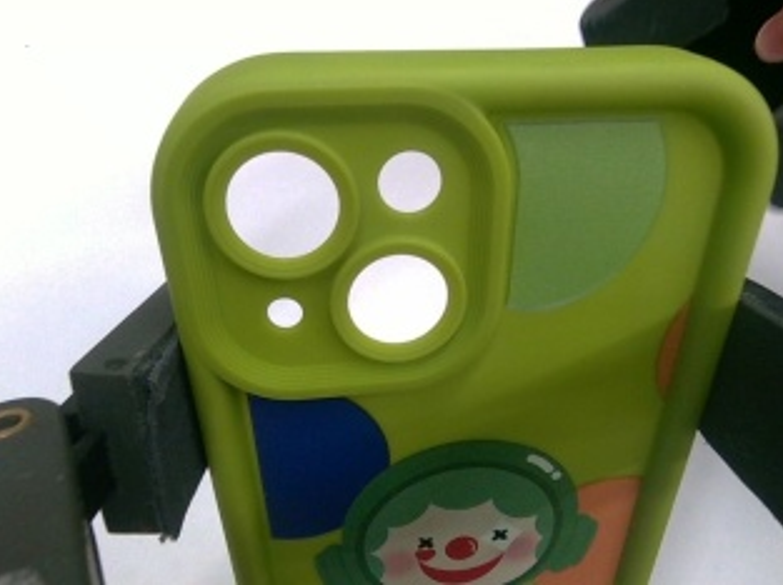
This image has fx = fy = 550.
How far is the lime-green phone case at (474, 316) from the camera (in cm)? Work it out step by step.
Physical size ≈ 7.4 cm
Edges: (176, 316), (731, 316)
Size in pixels = 731 - 176 = 555 px
Depth = focal length * physical size / size in pixels = 550 * 7.4 / 555 = 7.3 cm
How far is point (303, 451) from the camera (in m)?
0.076
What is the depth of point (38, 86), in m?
0.256
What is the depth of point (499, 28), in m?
0.382
